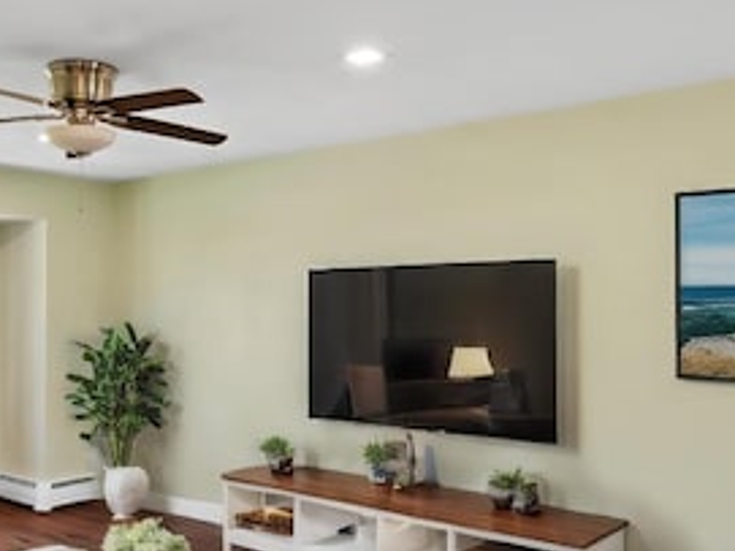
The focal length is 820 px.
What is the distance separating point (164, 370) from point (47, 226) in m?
1.35

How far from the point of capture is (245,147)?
200 inches

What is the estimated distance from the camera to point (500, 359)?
4381 mm

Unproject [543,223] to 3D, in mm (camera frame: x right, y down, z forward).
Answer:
(845, -247, 4422)

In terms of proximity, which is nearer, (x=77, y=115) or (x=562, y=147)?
(x=77, y=115)

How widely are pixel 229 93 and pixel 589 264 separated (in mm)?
1926

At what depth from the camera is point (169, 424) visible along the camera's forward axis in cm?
582

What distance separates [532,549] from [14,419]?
12.8 ft

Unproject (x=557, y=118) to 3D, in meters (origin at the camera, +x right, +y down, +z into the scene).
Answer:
(0.89, -0.76, 4.40)

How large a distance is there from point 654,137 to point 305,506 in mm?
2608

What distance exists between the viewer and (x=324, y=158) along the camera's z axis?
204 inches

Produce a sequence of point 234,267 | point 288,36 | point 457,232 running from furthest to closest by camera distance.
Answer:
point 234,267, point 457,232, point 288,36

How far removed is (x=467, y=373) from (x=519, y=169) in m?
1.08

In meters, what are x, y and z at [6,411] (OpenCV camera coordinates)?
(-2.79, 1.05, 5.93)

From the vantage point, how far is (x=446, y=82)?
3824mm

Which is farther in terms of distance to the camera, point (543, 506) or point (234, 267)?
point (234, 267)

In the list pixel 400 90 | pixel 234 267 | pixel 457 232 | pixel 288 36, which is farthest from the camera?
pixel 234 267

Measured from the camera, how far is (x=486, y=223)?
4.60 metres

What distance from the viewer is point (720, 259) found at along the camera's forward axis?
3.93 metres

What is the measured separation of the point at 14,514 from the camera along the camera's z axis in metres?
5.42

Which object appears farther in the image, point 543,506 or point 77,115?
point 543,506

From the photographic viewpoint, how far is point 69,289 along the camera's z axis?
5839 mm

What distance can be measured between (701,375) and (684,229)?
650 mm
